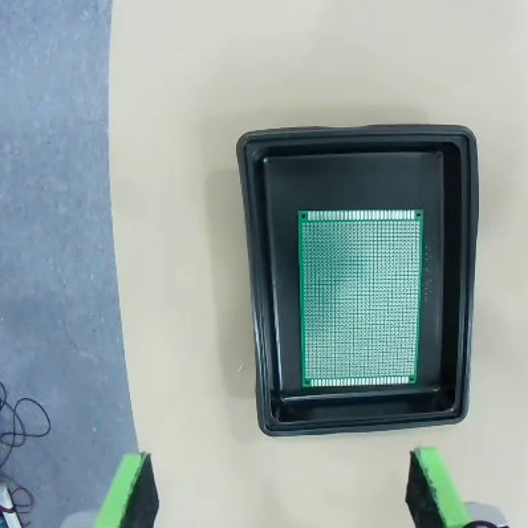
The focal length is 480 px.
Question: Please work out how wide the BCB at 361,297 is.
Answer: 8.0 centimeters

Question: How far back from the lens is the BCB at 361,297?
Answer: 30.9 centimeters

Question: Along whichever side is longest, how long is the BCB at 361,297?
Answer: 11.9 centimeters

